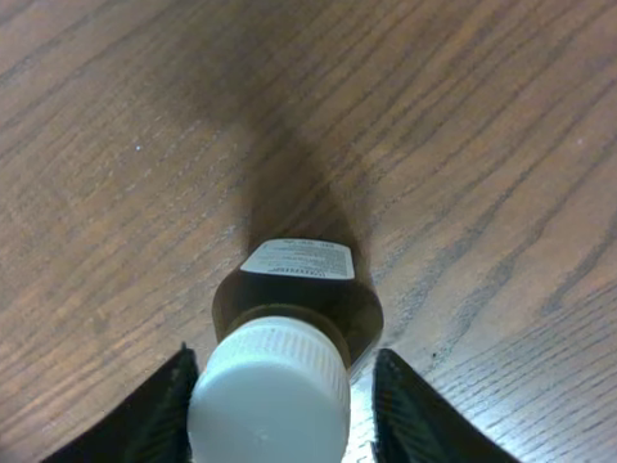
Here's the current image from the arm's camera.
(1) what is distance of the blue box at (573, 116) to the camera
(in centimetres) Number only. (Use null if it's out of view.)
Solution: null
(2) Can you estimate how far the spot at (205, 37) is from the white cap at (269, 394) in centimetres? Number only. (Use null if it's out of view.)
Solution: 15.7
